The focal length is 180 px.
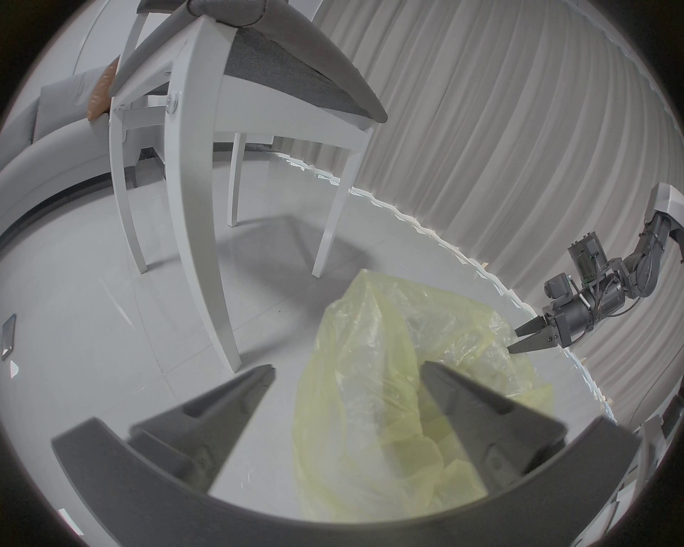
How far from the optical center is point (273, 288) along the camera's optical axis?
0.46 metres

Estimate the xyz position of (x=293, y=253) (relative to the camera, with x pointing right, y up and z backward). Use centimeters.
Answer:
(-16.3, 6.9, -59.2)

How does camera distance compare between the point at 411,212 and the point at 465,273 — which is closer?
the point at 465,273

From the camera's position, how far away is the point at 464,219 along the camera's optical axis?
1088 millimetres

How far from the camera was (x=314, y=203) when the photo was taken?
974 millimetres

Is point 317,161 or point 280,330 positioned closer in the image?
point 280,330

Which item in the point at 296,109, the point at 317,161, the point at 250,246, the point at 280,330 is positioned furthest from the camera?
the point at 317,161

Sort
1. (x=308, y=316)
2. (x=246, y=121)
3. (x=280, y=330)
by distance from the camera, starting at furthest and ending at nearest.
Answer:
(x=308, y=316) → (x=280, y=330) → (x=246, y=121)

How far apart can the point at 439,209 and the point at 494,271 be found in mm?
595

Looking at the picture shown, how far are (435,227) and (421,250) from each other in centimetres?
39.7

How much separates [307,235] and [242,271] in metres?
0.31

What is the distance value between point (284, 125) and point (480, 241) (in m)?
1.38

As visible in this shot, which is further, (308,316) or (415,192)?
(415,192)

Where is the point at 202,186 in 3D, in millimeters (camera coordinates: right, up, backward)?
(-97, 61, -101)

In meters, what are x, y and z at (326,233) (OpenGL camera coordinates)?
(-0.040, 0.104, -0.461)

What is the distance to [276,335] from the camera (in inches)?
14.52

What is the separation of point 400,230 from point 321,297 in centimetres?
83.1

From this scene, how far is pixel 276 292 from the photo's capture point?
1.490ft

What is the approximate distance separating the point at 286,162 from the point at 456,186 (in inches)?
59.74

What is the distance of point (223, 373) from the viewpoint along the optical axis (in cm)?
27.2

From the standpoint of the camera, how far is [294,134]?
0.15 meters

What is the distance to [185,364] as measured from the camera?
25.1 centimetres

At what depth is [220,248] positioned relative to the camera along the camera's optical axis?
495 mm
